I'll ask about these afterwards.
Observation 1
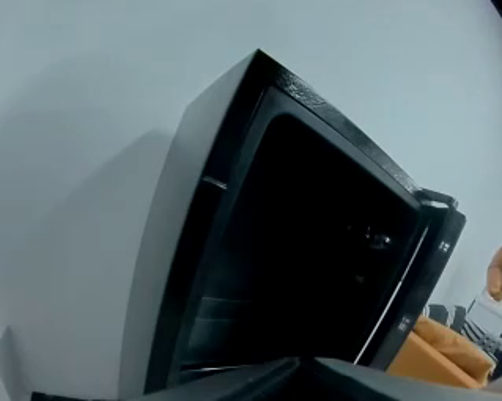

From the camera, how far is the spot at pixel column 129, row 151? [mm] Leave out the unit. 521
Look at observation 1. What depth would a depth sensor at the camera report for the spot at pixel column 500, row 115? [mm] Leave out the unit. 1091
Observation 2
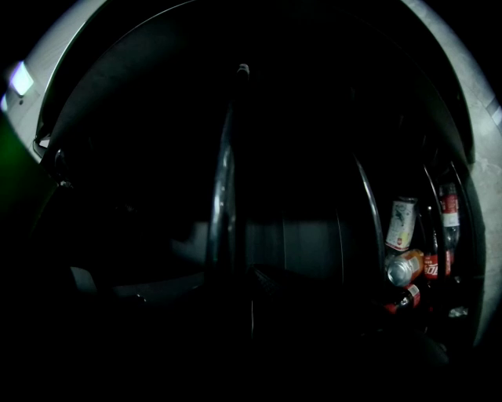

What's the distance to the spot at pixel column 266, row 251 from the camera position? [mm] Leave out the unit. 243
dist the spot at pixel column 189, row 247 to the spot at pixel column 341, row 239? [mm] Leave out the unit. 364
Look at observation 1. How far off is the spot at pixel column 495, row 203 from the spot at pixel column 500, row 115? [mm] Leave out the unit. 758
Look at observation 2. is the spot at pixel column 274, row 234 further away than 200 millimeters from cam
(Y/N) Y.
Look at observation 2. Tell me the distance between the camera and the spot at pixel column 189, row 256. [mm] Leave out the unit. 245
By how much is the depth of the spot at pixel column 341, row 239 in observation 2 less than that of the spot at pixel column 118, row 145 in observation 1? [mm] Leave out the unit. 271
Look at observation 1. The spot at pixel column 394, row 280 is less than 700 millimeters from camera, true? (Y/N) Y.
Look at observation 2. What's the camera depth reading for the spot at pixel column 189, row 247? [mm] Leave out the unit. 250
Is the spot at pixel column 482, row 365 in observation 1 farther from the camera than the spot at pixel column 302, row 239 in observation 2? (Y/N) Y.
